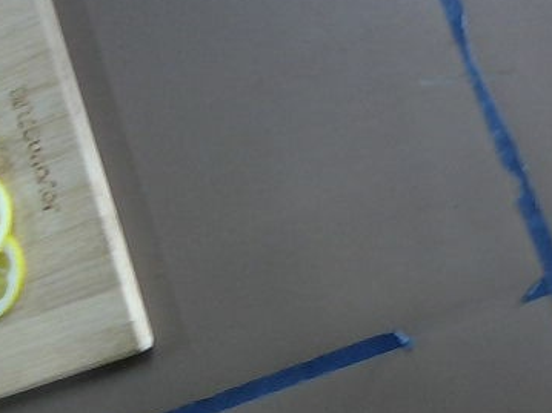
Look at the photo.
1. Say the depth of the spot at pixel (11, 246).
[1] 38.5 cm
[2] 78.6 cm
1
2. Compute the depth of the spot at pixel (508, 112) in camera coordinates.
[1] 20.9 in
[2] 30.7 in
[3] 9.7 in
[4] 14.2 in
4
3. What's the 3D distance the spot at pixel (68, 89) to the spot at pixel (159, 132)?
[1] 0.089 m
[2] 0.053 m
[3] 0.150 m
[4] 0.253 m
2
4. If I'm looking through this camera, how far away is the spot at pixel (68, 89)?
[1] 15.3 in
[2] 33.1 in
1
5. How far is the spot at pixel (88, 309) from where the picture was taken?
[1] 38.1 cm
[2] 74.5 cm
1
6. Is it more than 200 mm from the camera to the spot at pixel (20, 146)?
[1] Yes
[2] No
1
